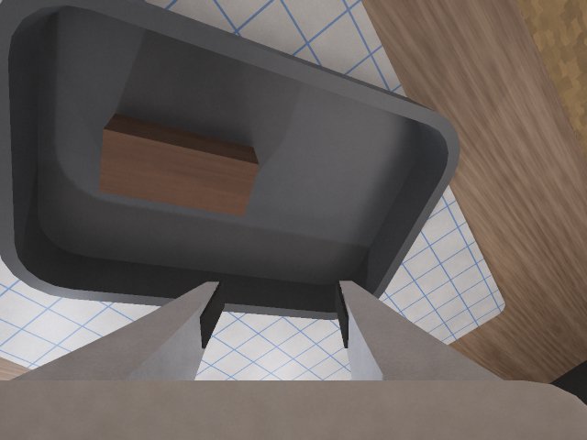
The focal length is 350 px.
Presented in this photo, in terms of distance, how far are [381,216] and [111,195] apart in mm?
192

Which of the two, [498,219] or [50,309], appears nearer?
[50,309]

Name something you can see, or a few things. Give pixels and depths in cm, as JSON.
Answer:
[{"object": "tray", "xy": [304, 138], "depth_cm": 22.8}, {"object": "block", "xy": [175, 166], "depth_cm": 19.1}]

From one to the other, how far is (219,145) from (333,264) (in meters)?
0.14

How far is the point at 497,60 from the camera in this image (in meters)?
0.23

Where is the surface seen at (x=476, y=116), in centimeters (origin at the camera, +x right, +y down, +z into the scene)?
(13.1, -7.4, 25.2)

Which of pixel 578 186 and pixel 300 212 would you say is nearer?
pixel 300 212

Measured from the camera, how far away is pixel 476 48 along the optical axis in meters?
0.23

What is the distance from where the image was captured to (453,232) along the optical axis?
12.09 inches

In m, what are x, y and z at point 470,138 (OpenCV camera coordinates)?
(0.131, -0.060, 0.261)

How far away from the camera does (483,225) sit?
31.3 centimetres

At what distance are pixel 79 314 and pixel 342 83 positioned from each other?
25.1 centimetres

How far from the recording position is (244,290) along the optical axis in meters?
0.26

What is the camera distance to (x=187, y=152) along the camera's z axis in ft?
0.62

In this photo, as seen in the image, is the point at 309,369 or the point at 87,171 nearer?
the point at 87,171

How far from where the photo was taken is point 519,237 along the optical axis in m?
0.33

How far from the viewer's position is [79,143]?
0.20 meters

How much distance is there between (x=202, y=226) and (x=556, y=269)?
0.37m
